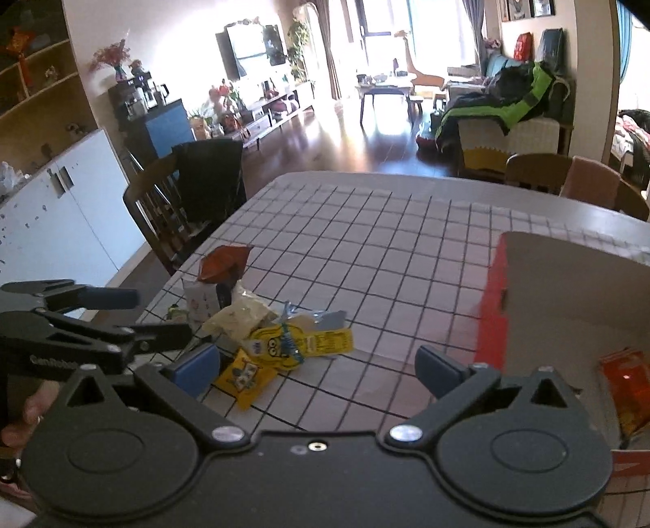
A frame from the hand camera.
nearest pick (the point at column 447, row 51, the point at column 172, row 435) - the point at column 172, row 435
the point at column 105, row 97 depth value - 5ft
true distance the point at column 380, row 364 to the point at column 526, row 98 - 6ft
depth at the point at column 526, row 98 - 4ft
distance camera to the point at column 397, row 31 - 10ft
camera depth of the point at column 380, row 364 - 1ft
